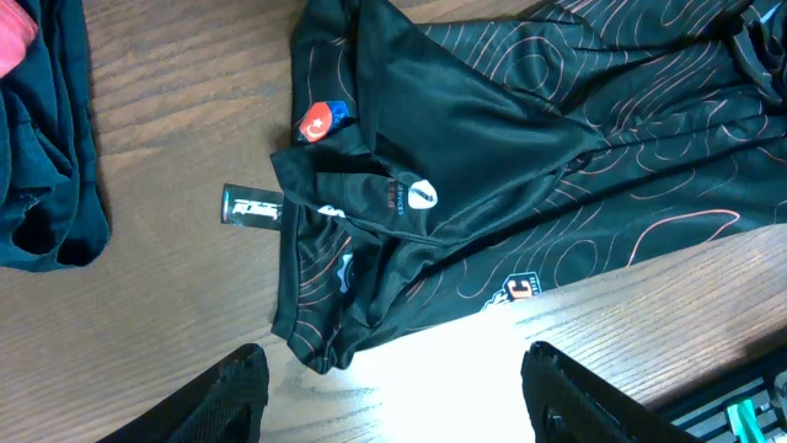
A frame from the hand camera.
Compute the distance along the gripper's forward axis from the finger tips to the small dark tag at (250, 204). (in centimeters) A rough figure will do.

21 cm

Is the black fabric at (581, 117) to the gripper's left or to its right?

right

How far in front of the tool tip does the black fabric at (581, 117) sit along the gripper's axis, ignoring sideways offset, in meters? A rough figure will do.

0.25 m

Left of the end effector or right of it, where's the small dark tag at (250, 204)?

left

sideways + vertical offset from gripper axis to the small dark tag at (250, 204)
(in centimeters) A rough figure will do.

left: 11 cm and down: 5 cm

